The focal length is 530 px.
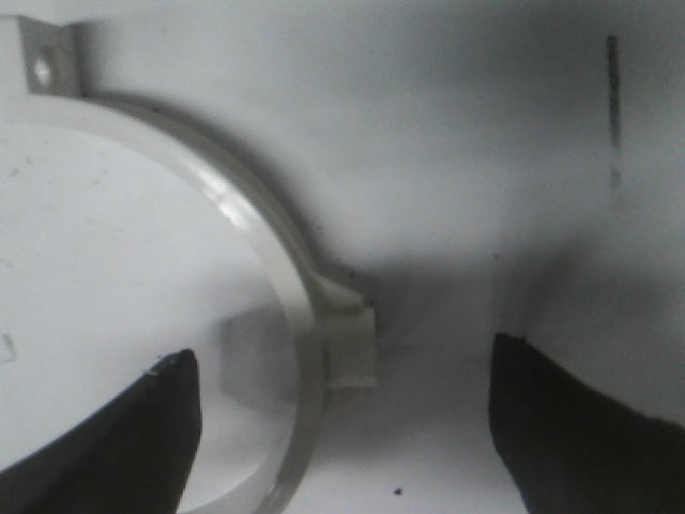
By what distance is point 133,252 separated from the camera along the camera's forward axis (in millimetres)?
137

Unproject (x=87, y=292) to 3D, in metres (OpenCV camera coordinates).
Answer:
(-0.066, 0.013, 0.140)

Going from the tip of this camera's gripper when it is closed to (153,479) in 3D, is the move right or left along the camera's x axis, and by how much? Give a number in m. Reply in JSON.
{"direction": "left", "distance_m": 0.035}

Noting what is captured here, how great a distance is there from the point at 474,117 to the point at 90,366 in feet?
0.39

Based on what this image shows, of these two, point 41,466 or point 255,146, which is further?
point 255,146

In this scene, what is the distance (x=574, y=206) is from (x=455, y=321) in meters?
0.04

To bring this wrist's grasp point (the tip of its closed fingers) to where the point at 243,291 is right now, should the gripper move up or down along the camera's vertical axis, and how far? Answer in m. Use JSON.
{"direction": "up", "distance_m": 0.020}

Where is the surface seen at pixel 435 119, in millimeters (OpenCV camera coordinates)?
(23, -30, 128)

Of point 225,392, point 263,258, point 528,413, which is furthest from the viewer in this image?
point 225,392

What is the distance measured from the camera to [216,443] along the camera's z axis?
0.481ft

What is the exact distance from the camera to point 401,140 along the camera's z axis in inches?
5.08

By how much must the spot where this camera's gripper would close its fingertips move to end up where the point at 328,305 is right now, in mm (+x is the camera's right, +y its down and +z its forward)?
(-6, -17, 13)

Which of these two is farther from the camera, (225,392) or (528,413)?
(225,392)

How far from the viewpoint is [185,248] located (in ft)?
0.45

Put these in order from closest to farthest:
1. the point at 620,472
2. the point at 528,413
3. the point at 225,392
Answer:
1. the point at 620,472
2. the point at 528,413
3. the point at 225,392

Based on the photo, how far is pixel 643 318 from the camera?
136 mm

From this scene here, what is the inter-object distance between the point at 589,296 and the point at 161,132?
0.11m

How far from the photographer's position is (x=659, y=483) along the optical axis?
65mm

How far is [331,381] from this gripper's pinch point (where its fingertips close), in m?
0.01

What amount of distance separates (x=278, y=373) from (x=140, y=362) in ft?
0.12

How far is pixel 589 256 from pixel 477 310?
30mm

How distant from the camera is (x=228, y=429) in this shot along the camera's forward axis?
0.15 m

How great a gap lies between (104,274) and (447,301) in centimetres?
9.0

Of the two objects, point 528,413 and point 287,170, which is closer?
point 528,413

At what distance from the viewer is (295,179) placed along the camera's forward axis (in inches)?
5.18

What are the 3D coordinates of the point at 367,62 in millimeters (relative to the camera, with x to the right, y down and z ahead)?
(7, -43, 126)

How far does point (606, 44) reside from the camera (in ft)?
0.40
